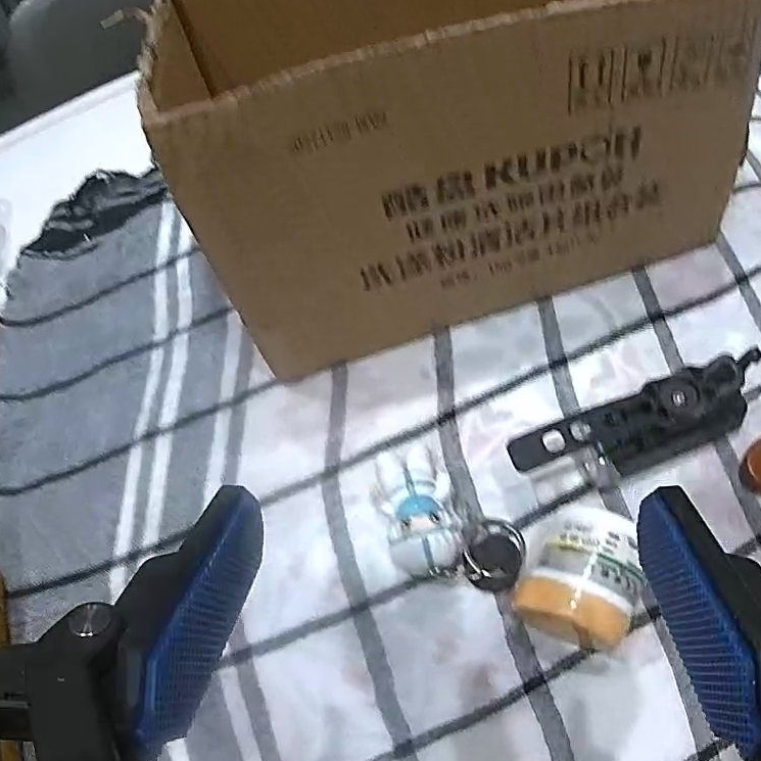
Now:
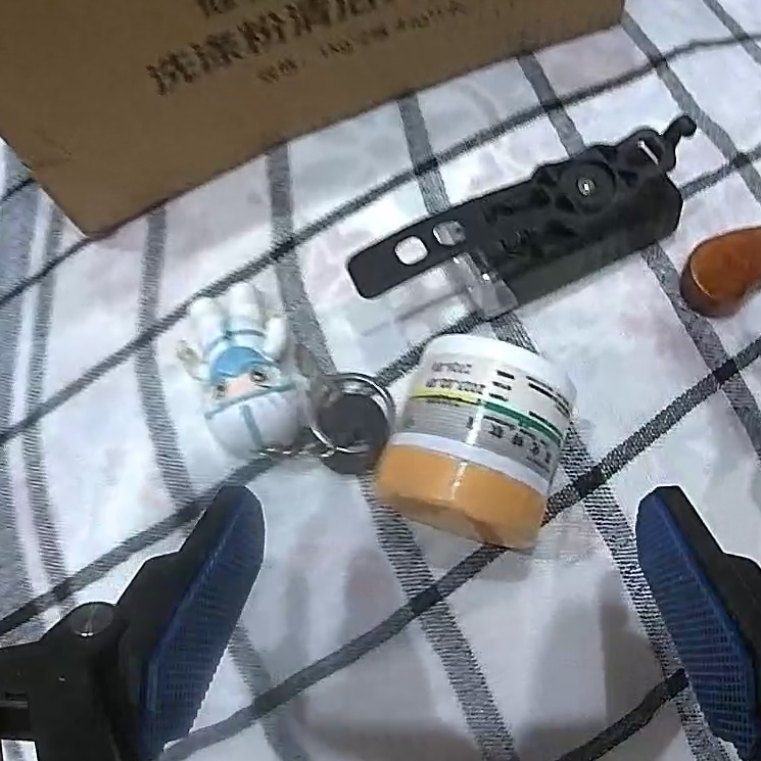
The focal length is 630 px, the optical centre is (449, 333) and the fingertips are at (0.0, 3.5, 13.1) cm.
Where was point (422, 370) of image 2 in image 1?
[554, 525]
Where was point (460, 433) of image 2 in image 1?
[579, 572]
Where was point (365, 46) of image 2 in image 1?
[521, 265]
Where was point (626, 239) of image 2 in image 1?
[703, 435]
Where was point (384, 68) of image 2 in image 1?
[531, 279]
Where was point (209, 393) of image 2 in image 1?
[395, 526]
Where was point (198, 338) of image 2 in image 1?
[383, 482]
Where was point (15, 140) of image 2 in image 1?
[242, 307]
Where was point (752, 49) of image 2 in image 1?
out of view
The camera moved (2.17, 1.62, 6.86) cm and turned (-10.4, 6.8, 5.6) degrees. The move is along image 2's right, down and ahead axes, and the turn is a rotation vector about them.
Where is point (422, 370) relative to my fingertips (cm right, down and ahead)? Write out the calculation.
In image 1: (554, 525)
Lens distortion: too large to triangulate
Depth ≈ 14.4 cm
Right of the camera = (x − centre x) × depth / focal length = (422 − 449) × 14.4 / 630 = -0.6 cm
Down from the camera = (y − centre y) × depth / focal length = (370 − 333) × 14.4 / 630 = 0.8 cm
From the fingertips = (right, down, depth) − fingertips = (-0.6, 0.8, 14.4) − (0.0, 3.5, 13.1) = (-0.6, -2.7, 1.3) cm
Between the fingers? no
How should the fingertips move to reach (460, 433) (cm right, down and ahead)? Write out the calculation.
In image 1: (579, 572)
Lens distortion: too large to triangulate
Depth ≈ 12.9 cm
Right of the camera = (x − centre x) × depth / focal length = (460 − 449) × 12.9 / 630 = 0.2 cm
Down from the camera = (y − centre y) × depth / focal length = (433 − 333) × 12.9 / 630 = 2.0 cm
From the fingertips = (right, down, depth) − fingertips = (0.2, 2.0, 12.9) − (0.0, 3.5, 13.1) = (0.2, -1.5, -0.2) cm
Between the fingers? maybe
